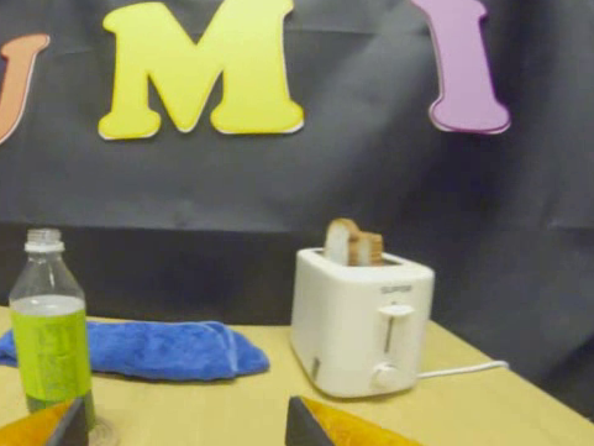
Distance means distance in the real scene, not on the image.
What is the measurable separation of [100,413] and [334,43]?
70.5 centimetres

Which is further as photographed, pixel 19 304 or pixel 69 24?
pixel 69 24

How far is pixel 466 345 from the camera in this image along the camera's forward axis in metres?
0.561

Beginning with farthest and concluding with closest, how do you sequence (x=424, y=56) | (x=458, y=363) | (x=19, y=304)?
(x=424, y=56) → (x=458, y=363) → (x=19, y=304)

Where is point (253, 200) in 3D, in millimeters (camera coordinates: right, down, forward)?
(-68, -40, 633)

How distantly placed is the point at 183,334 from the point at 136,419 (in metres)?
0.226

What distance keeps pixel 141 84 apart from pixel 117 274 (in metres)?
0.398

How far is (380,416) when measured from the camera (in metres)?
0.374

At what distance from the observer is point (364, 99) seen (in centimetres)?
61.9

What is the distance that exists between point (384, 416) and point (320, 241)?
13.13 inches

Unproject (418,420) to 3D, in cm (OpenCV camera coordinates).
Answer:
(14.5, 23.0, 36.3)

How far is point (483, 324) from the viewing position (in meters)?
0.636

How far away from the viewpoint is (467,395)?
40.8 centimetres

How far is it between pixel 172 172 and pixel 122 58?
0.284 metres

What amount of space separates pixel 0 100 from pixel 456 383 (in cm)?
99.4

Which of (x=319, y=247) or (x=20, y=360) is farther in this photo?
(x=319, y=247)

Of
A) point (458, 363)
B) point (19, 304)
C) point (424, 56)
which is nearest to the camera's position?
point (19, 304)

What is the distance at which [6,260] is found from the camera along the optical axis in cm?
62.1

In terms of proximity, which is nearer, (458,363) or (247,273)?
(458,363)

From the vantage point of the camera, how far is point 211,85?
0.640 meters

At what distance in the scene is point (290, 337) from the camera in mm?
612

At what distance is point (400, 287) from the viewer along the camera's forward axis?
0.395 m

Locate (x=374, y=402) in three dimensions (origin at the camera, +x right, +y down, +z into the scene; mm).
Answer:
(102, 226, 407)
